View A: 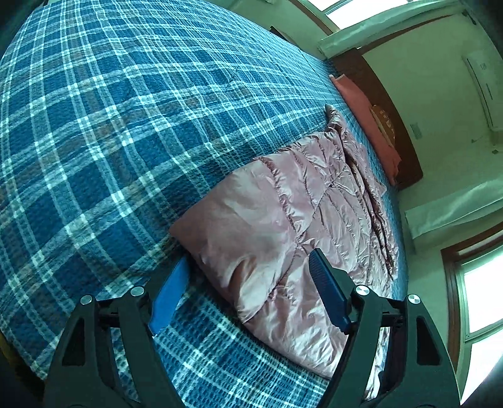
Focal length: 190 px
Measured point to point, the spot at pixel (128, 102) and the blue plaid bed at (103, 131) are 1.5 in apart.
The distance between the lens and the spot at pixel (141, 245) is 4.6 in.
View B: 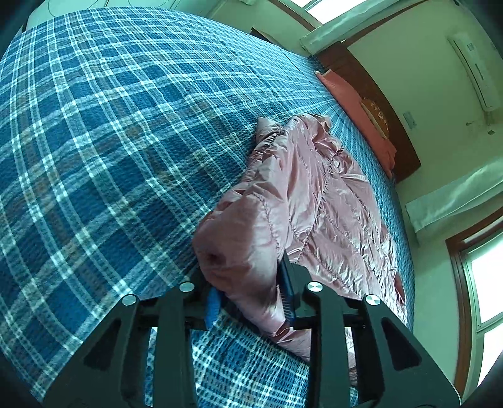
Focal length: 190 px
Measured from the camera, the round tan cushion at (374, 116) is 46.3 in away.
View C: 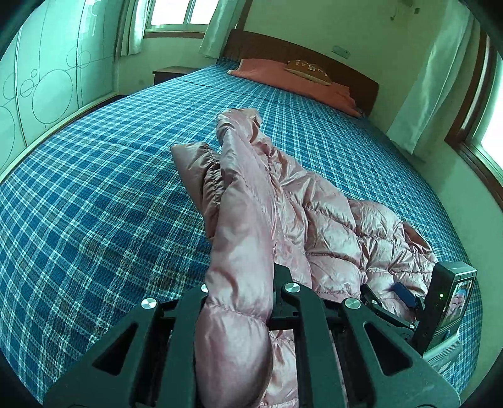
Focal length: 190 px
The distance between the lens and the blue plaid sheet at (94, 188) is 8.9 in.
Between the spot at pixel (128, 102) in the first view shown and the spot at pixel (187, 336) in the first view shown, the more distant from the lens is the spot at pixel (128, 102) in the first view shown.
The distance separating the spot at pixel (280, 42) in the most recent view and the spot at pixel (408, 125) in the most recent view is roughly 44.1 in.
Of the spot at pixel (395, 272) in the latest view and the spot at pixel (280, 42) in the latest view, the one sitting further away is the spot at pixel (280, 42) in the latest view.
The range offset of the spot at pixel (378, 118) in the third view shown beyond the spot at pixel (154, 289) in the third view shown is 46.5 in.
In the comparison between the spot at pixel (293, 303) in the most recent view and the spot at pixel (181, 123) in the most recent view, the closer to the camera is the spot at pixel (293, 303) in the most recent view.
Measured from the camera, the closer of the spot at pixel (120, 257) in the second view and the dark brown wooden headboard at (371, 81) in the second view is the spot at pixel (120, 257) in the second view.
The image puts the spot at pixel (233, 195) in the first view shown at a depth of 5.2 in.
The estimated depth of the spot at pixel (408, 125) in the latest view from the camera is 26.7 in.
